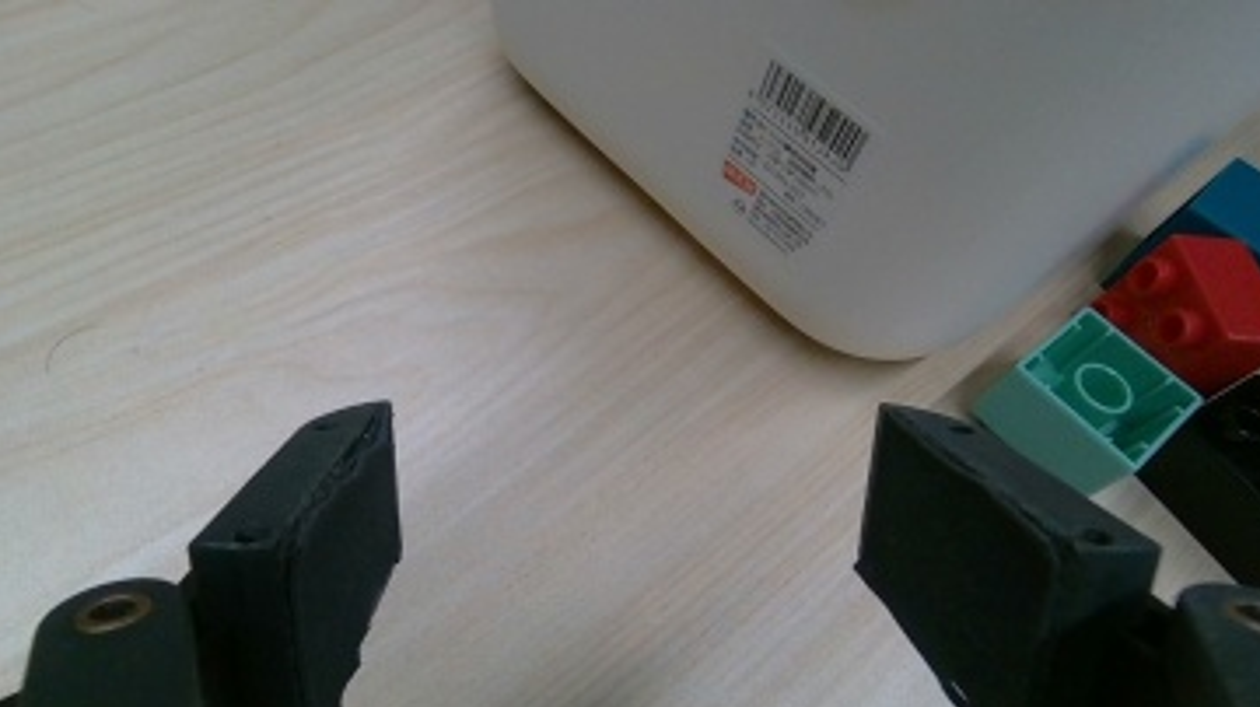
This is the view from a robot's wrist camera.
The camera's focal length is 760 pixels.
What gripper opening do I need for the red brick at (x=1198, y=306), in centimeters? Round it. The red brick at (x=1198, y=306) measures 3 cm across.
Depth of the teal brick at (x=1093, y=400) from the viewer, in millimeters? The teal brick at (x=1093, y=400) appears at a camera distance of 166 mm.
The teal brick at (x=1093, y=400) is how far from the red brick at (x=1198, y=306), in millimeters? The Euclidean distance from the red brick at (x=1198, y=306) to the teal brick at (x=1093, y=400) measures 38 mm.
